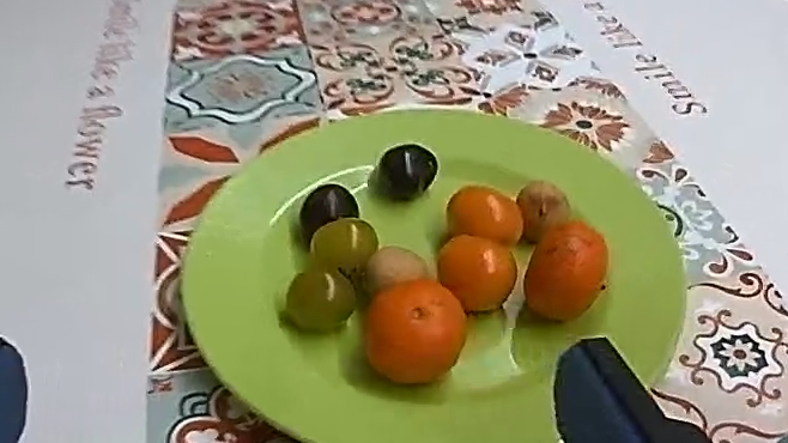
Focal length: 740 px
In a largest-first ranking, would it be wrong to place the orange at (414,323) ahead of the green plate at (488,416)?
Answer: Yes
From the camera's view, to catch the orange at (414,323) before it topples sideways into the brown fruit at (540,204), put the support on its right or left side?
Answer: Right
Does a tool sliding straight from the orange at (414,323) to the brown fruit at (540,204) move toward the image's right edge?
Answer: Yes
